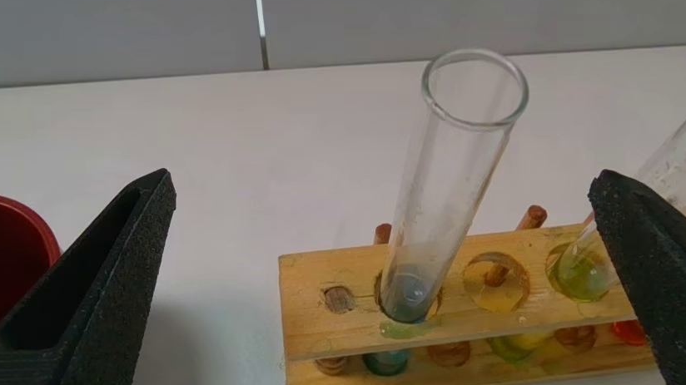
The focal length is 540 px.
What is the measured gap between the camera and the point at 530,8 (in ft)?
1.163

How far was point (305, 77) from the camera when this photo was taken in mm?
370

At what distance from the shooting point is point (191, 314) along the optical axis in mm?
268

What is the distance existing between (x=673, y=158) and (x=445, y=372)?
5.95 inches

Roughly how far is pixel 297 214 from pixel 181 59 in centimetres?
13.6

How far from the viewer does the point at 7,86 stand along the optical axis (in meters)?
0.353

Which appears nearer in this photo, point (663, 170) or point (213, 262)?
point (663, 170)

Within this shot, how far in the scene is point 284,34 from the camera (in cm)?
34.4

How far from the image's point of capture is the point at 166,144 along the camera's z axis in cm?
33.1

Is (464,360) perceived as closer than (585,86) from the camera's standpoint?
Yes

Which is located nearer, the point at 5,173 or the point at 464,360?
the point at 464,360

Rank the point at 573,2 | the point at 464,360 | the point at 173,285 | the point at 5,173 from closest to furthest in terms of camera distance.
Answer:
1. the point at 464,360
2. the point at 173,285
3. the point at 5,173
4. the point at 573,2

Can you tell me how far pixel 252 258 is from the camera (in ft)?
0.944

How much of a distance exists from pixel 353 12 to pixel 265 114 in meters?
0.085

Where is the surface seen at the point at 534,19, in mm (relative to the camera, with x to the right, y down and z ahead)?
(129, -116, 362)

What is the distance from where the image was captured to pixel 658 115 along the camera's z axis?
14.20 inches

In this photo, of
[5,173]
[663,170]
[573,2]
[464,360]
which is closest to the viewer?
[663,170]

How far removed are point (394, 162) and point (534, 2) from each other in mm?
141

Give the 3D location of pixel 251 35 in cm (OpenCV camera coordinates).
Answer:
(-5.8, -10.0, 34.2)

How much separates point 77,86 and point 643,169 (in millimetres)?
343

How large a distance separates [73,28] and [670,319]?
33.7cm

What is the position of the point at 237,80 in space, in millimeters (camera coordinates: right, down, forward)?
(-72, -76, 367)

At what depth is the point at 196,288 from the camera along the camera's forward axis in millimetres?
276
